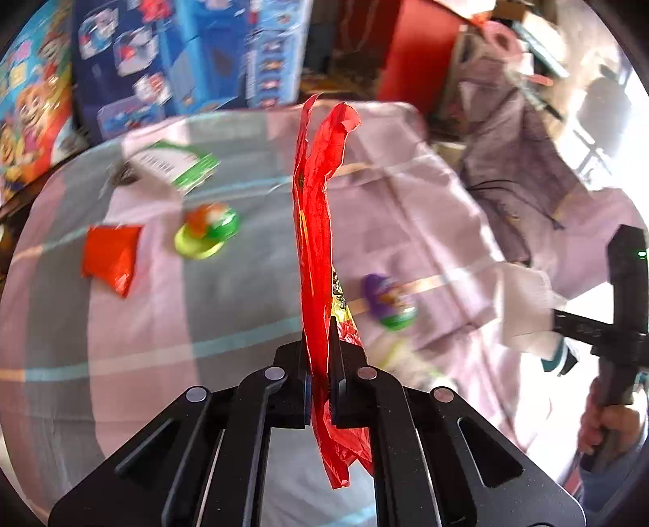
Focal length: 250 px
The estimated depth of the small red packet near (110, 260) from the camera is 8 in.
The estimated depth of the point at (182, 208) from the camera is 12 in.
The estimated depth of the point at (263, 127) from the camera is 16 in.
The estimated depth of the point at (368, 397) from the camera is 3 in.
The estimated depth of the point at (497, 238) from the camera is 18 in.
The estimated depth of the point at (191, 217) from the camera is 10 in.
